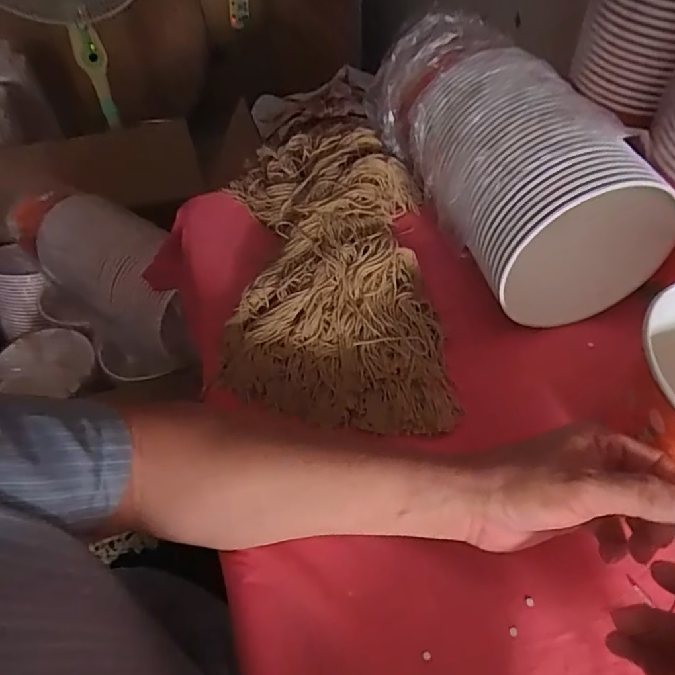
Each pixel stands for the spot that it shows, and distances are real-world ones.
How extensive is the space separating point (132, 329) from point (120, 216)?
0.19 m

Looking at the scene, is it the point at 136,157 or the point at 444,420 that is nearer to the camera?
the point at 444,420

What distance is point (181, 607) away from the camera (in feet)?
1.71

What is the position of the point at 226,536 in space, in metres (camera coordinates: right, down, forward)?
(-0.079, 0.142, 0.376)

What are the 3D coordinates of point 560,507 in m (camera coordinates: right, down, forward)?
(0.130, 0.099, 0.302)

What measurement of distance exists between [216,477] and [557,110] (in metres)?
0.41

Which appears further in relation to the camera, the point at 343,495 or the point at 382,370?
the point at 382,370

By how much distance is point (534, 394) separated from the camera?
49.2 centimetres

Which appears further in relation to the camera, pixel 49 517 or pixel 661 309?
pixel 661 309

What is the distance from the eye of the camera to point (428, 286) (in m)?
0.58

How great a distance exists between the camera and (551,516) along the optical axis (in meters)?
0.30

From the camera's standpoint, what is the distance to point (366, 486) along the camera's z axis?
346 mm

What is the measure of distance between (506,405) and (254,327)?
0.826ft

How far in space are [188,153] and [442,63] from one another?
0.91 m

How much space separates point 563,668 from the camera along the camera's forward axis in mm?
336

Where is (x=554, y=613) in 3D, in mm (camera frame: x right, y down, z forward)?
(150, 190, 355)

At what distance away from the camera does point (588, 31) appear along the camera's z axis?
53.0 centimetres

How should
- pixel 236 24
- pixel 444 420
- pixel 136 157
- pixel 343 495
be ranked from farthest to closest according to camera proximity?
1. pixel 236 24
2. pixel 136 157
3. pixel 444 420
4. pixel 343 495

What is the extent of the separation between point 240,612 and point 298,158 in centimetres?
49.0

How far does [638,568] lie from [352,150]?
1.651ft

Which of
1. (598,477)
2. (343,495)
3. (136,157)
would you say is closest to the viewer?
(598,477)

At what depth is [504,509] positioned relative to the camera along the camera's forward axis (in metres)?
0.31

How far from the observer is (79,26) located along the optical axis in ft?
3.93
